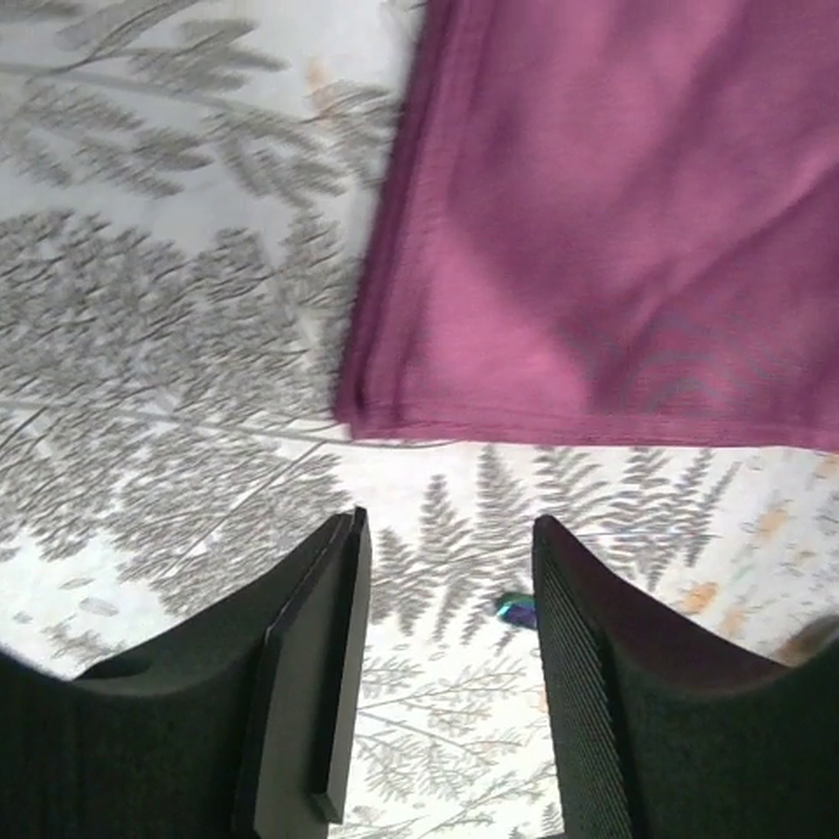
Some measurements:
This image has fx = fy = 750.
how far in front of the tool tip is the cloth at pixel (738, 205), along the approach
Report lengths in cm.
~9.4 cm
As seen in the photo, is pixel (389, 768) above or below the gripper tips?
Below
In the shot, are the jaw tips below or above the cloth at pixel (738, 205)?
Below
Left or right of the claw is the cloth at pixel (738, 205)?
Right
